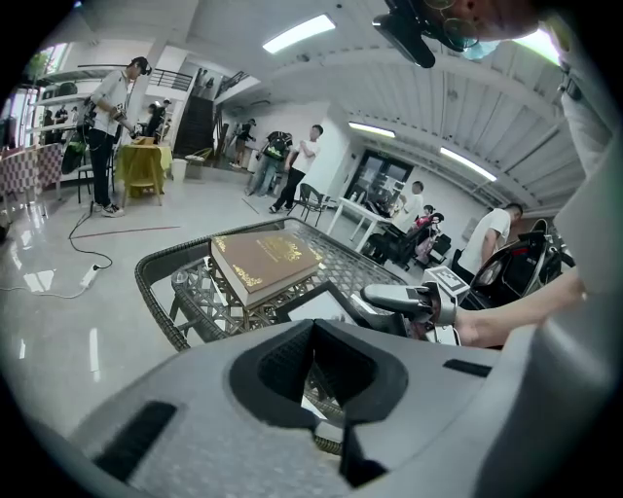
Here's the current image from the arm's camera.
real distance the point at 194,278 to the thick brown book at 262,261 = 0.13 m
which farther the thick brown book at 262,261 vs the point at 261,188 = The point at 261,188
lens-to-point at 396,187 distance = 4.10 m
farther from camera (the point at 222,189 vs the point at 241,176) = The point at 241,176
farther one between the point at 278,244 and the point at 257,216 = The point at 257,216
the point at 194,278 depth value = 0.22 m
